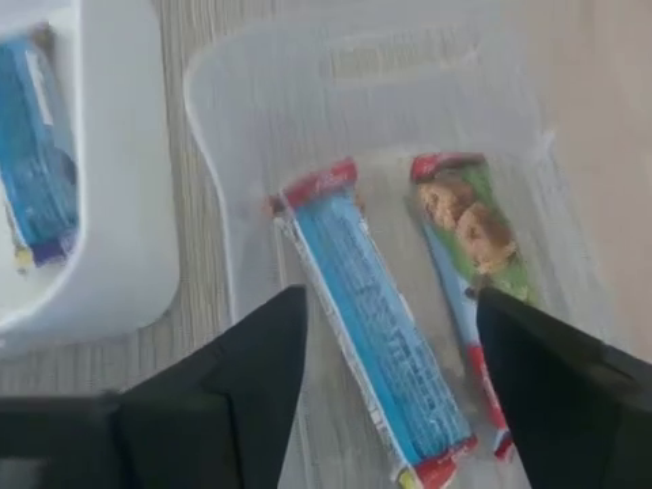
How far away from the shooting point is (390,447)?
5.87 inches

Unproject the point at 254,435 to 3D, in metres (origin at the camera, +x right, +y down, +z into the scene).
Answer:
(-0.012, 0.032, 0.075)

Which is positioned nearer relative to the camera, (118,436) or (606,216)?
(118,436)

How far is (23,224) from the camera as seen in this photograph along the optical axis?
0.183m

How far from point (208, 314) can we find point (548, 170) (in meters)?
0.165

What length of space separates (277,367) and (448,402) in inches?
3.51

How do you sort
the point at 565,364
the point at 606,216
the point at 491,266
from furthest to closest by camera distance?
the point at 606,216, the point at 491,266, the point at 565,364

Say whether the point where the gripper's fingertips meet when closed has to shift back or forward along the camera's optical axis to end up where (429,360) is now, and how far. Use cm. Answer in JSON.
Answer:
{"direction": "forward", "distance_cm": 4.6}

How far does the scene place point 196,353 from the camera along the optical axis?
0.074m

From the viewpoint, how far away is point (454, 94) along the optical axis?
21.1 cm

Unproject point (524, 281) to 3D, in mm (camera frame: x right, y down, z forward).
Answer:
(75, 14, 160)

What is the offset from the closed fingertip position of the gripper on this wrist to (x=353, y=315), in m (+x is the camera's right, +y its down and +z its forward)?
(-0.007, 0.007, 0.050)

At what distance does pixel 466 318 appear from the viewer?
162 mm

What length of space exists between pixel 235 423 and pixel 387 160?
0.157 metres

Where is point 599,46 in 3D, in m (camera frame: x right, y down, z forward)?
(0.139, -0.101, 0.213)

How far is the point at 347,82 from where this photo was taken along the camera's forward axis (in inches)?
8.59

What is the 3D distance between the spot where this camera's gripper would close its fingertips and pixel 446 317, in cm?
7.9

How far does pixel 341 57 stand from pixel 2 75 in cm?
15.7

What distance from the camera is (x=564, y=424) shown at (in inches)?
2.68

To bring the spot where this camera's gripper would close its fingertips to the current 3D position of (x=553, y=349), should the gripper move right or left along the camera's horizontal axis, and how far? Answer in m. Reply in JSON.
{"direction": "right", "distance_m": 0.021}

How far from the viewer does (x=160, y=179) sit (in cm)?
20.2

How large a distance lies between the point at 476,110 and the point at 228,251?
13.4cm

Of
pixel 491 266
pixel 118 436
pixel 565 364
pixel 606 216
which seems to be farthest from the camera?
pixel 606 216

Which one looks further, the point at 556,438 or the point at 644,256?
the point at 644,256

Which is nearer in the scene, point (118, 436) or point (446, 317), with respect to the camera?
point (118, 436)

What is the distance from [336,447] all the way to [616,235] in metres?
0.149

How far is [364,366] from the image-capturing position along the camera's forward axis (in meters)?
0.152
